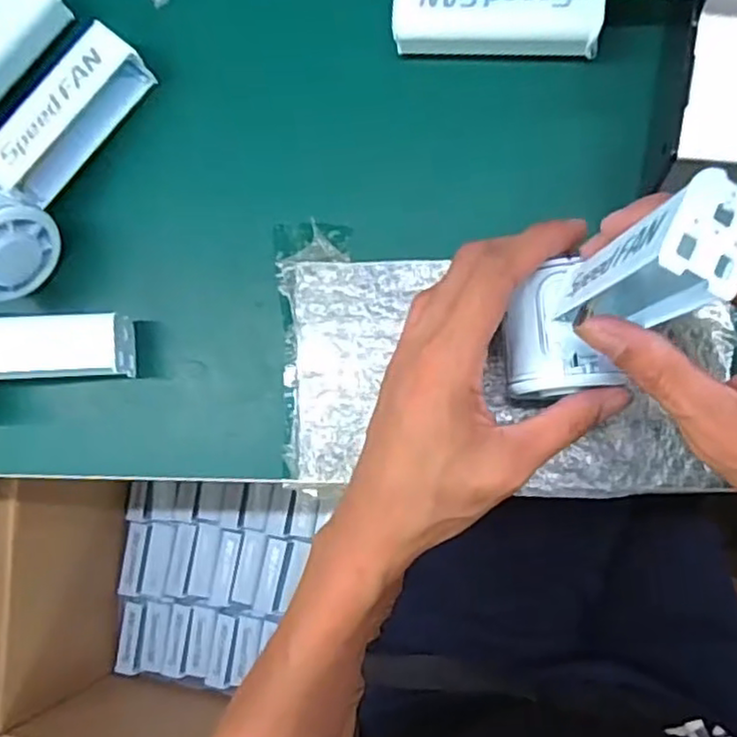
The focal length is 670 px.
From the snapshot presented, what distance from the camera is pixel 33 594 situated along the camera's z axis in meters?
0.79

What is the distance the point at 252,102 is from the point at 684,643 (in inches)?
18.89

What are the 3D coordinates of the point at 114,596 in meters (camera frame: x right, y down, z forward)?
(-0.357, 0.325, 0.946)

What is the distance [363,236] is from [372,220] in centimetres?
1.1

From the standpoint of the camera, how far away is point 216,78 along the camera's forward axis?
1.328ft

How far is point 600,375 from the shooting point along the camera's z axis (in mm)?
285

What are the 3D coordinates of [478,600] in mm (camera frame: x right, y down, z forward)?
(80, 169, 462)

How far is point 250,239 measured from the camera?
388 mm

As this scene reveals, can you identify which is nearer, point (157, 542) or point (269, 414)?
point (269, 414)

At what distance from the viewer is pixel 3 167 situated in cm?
37.9

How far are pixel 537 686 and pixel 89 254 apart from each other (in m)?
0.40

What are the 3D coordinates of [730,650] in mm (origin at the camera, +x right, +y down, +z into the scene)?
(284, 221, 476)

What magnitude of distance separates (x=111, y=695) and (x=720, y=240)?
0.96 metres

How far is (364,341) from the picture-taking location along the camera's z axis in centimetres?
36.2

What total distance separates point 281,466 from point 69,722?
687 mm

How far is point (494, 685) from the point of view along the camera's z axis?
1.466 feet

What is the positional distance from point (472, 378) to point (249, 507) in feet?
2.29

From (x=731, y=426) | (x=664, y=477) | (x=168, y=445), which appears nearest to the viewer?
(x=731, y=426)

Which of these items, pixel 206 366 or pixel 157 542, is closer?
pixel 206 366

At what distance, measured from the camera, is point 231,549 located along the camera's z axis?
0.92 metres

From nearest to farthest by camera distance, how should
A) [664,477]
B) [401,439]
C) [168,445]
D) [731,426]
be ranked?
1. [731,426]
2. [401,439]
3. [664,477]
4. [168,445]

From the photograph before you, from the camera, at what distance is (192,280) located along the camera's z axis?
39.8 centimetres

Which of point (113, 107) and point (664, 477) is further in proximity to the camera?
point (113, 107)
